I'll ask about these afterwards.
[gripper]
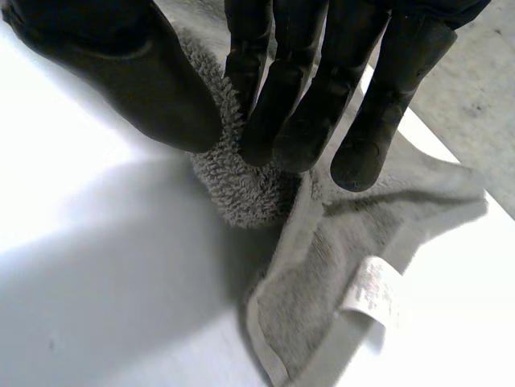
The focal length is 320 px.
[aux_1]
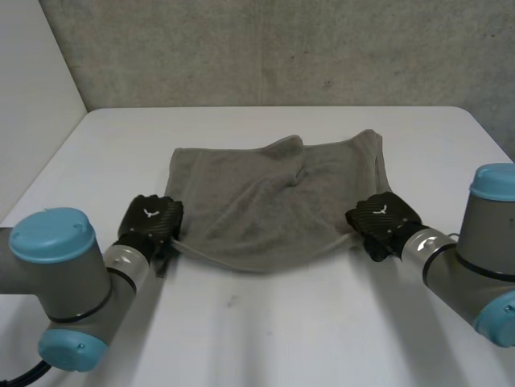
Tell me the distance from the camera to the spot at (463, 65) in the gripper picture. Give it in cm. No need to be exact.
54 cm
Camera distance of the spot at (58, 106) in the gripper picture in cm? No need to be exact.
23 cm
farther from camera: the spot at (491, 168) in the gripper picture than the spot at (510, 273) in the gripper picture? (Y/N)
Y
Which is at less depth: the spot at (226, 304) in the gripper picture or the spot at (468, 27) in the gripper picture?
the spot at (226, 304) in the gripper picture
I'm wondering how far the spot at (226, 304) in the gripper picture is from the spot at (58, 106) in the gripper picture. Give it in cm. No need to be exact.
19 cm
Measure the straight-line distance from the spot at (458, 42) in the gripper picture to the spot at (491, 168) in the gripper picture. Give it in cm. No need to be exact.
22 cm
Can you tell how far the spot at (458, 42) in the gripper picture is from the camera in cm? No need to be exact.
53 cm
